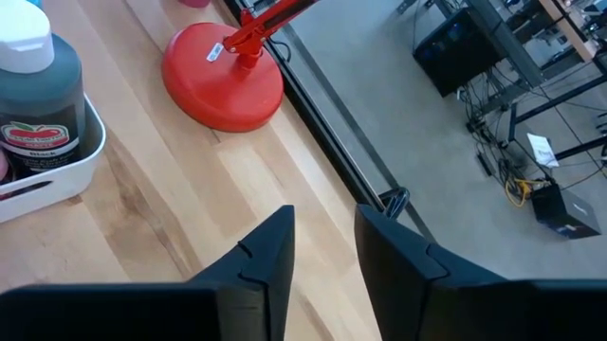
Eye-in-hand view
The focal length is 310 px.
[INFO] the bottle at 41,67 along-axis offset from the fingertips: 6 cm
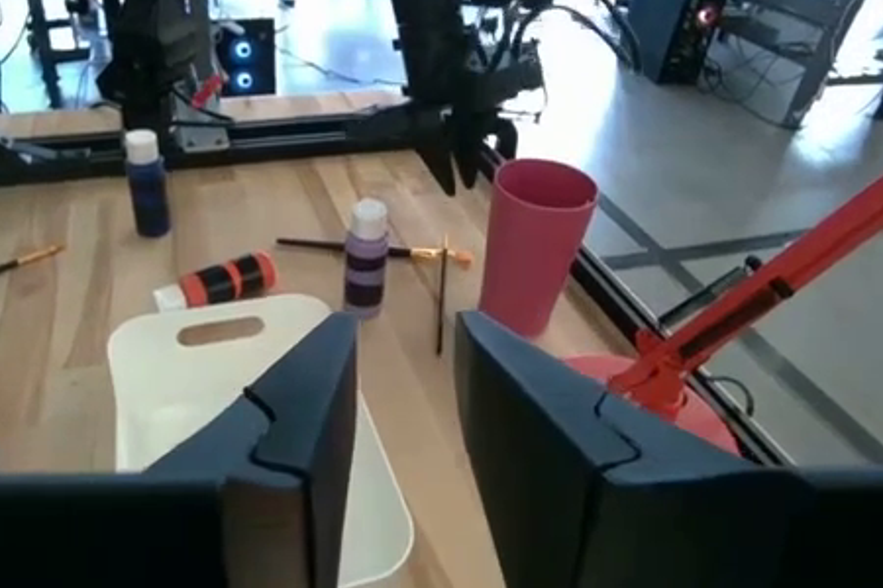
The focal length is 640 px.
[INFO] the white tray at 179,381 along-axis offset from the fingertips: 27 cm
